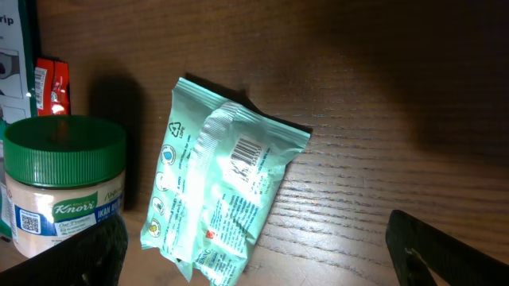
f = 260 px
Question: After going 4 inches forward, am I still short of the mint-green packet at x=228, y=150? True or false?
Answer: false

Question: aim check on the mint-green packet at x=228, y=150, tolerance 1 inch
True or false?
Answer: true

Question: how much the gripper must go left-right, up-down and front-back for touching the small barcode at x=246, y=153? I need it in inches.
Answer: Move the gripper 0.1 inches left, 0.3 inches up and 2.1 inches forward.

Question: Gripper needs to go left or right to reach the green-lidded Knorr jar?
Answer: From what I can see, left.

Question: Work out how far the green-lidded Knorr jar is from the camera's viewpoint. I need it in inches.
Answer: Maybe 5.7 inches.

